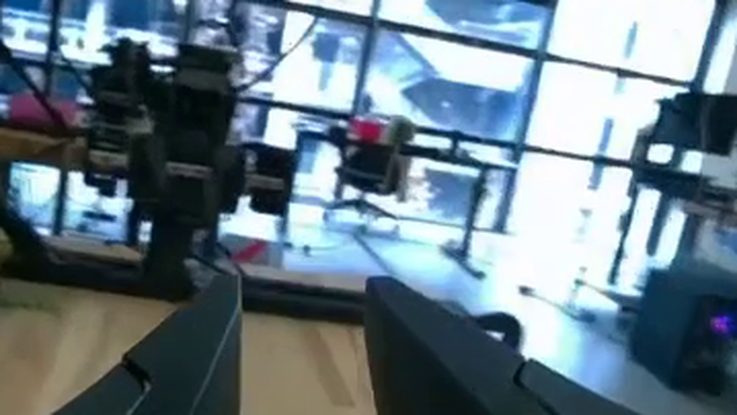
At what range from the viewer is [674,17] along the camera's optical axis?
5.14 m

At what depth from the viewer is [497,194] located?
4989 mm

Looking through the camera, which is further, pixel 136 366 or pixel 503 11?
pixel 503 11

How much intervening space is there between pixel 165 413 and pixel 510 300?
410.2cm

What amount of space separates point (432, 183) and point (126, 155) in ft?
14.26

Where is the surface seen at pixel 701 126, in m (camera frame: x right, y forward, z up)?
(1.774, 3.972, 0.443)

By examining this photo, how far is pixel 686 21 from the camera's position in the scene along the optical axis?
5.16m

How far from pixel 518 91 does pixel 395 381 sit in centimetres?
504.8

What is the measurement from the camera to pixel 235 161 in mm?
578

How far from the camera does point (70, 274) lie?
0.70 m

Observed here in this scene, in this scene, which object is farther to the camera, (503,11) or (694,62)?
(694,62)

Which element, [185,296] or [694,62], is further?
[694,62]

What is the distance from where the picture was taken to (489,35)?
16.012 ft

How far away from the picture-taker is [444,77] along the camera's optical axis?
4.83m

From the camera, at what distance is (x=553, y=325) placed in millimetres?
3916

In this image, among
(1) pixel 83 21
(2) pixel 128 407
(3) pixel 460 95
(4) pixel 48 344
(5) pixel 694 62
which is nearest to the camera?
(2) pixel 128 407

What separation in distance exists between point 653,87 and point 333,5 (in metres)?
2.39

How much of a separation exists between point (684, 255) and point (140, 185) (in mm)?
3947

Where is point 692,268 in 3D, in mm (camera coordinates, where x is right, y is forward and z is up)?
(1605, 3692, -304)

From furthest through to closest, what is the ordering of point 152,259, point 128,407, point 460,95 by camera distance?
point 460,95 > point 152,259 > point 128,407

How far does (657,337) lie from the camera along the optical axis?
3.53m

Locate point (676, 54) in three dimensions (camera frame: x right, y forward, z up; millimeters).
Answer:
(2155, 5177, 1094)

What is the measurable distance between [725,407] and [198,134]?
10.882 feet
